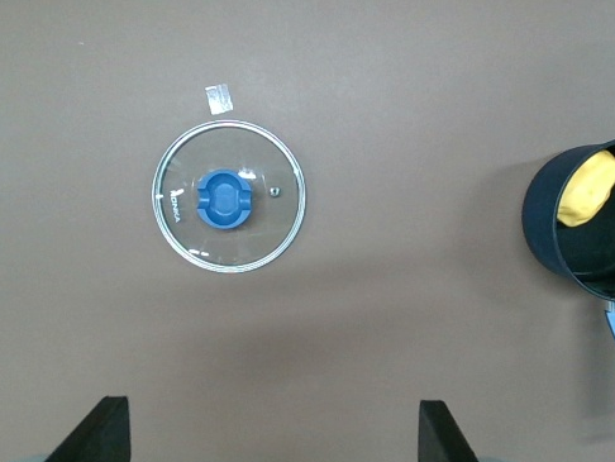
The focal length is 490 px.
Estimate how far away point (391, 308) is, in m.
0.574
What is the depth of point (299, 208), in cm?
55.4
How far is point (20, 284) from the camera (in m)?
0.555
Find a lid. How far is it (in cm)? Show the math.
Position in the image: (229, 193)
Opposite edges: (153, 196), (304, 196)
Apparent size = 304 − 153 = 151 px
Actual size ≈ 16.8 cm
Distance from the camera = focal length × actual size / apparent size = 490 × 16.8 / 151 = 54.5 cm
